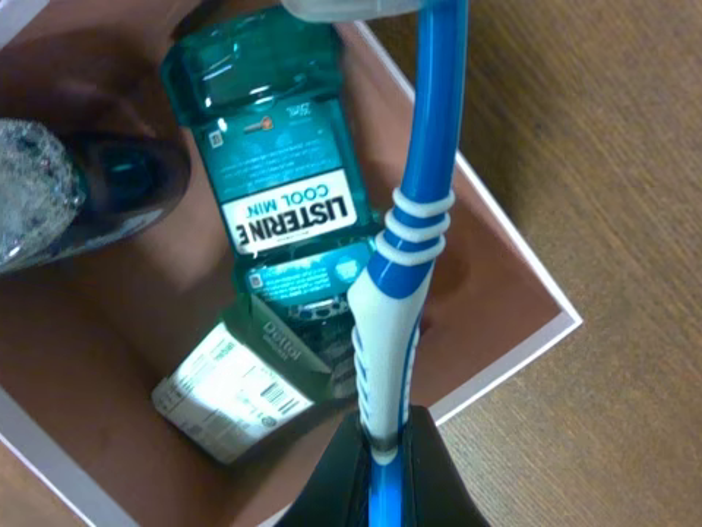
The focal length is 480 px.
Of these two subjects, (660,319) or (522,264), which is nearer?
(522,264)

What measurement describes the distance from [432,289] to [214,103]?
13.8 cm

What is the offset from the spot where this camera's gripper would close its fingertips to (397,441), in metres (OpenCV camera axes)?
(0.004, -0.002, -0.008)

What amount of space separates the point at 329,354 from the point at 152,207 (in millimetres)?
105

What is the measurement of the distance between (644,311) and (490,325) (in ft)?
0.355

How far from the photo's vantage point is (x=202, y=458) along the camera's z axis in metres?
0.250

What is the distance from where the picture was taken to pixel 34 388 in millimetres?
200

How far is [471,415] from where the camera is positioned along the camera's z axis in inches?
10.37

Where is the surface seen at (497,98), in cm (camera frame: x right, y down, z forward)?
(7.3, -8.1, 22.9)

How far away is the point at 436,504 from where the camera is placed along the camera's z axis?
60 mm

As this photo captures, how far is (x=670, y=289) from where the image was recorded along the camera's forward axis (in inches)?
9.53

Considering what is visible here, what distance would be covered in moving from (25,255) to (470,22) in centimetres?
20.8

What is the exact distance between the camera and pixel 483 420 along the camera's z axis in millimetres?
264

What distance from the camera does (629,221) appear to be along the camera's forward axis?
0.237 meters

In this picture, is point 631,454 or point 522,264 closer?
point 522,264

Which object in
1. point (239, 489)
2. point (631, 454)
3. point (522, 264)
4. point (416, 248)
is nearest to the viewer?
point (416, 248)

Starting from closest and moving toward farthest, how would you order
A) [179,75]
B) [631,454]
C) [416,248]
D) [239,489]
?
[416,248] → [179,75] → [239,489] → [631,454]

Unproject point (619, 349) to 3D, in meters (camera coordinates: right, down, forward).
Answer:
(0.146, 0.047, 0.250)

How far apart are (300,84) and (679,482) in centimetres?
29.8

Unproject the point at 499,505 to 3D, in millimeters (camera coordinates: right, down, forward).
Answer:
(87, 142, 273)

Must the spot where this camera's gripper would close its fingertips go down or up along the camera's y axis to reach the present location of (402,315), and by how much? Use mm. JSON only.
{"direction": "up", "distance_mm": 26}

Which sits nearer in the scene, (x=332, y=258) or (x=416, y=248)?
(x=416, y=248)

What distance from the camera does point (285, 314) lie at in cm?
21.8

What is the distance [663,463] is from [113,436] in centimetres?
29.1

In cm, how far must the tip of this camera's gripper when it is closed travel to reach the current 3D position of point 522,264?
10.4

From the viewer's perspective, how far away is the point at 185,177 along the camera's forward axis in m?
0.241

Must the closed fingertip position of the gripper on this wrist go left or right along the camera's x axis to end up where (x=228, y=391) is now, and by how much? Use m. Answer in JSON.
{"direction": "left", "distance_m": 0.059}
